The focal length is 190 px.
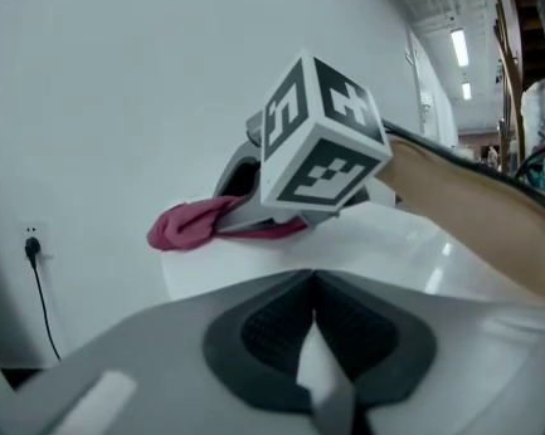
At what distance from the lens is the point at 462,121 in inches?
115.73

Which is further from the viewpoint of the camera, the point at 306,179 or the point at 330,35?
the point at 330,35

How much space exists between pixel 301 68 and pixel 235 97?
0.528m

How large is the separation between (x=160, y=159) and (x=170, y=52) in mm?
302

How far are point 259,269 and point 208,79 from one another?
1.804 feet

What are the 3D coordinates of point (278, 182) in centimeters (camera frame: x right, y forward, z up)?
(0.3, 10.4, 1.9)

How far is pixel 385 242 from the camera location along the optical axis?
21.1 cm

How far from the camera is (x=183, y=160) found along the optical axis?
0.478 m

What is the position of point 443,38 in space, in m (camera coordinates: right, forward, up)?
(2.620, 1.345, 2.712)

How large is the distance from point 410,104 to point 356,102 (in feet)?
6.611

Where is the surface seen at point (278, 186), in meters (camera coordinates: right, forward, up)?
(0.003, 0.107, 0.017)

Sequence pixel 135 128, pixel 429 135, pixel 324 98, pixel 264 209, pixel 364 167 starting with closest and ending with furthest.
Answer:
pixel 324 98, pixel 364 167, pixel 264 209, pixel 135 128, pixel 429 135

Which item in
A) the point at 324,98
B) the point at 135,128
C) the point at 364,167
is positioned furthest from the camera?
the point at 135,128

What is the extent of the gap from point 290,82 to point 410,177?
0.107 m

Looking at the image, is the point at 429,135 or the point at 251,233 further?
the point at 429,135

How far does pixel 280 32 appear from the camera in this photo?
1.712 ft

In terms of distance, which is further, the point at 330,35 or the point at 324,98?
the point at 330,35

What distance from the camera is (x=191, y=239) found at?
7.76 inches

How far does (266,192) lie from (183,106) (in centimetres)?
49.4

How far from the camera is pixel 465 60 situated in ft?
5.136

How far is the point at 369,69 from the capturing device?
0.870 metres

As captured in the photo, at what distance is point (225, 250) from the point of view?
203 millimetres

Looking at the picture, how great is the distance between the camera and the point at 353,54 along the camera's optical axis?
2.525ft
